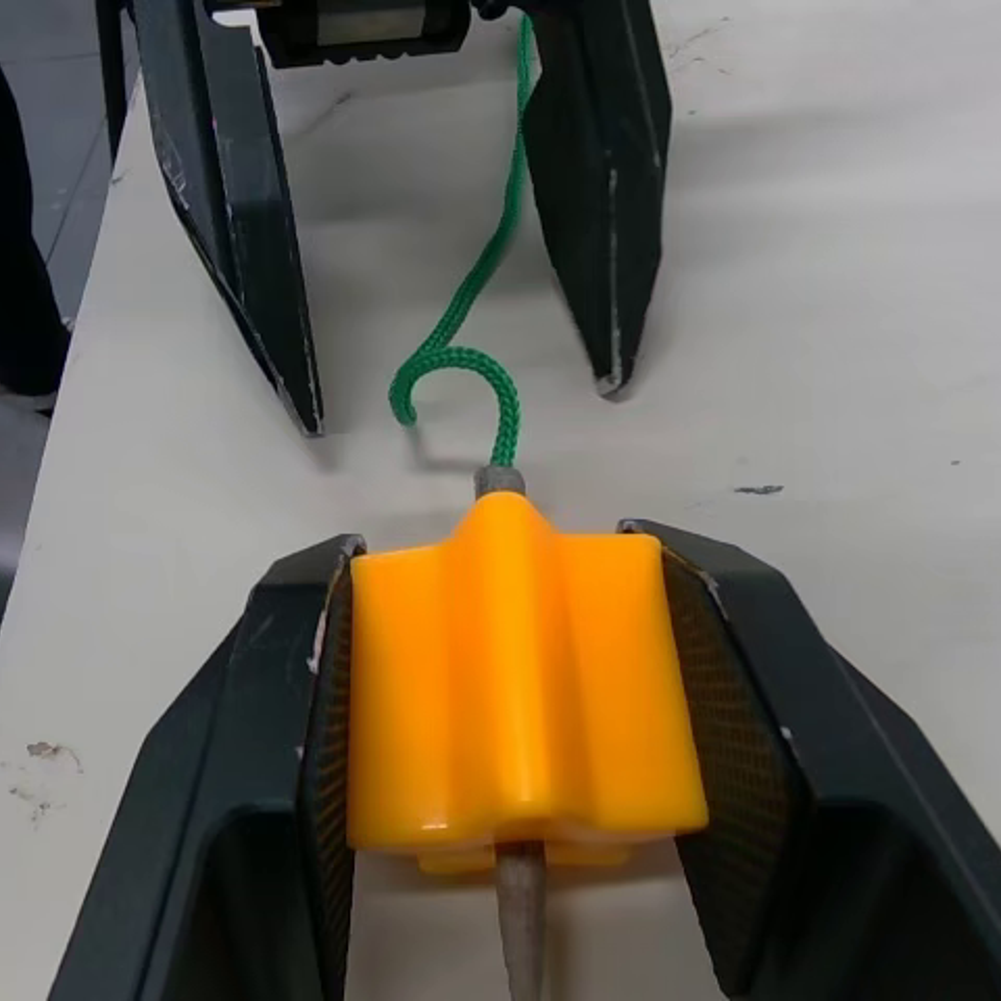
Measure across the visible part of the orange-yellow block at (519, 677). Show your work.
True span: about 3.2 cm
Endpoints: (509, 492), (528, 840)
Span in the image = sqrt((528 - 509)^2 + (840 - 492)^2) = 349 px
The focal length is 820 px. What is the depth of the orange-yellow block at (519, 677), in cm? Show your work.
Distance = focal length * true span / span in the image = 820 * 3.2 / 349 = 7.5 cm
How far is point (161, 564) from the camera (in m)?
0.109
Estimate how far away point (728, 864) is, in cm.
6.9
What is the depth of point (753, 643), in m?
0.069
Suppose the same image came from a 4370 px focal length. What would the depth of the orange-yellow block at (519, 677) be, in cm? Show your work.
Distance = focal length * true span / span in the image = 4370 * 3.2 / 349 = 40.1 cm
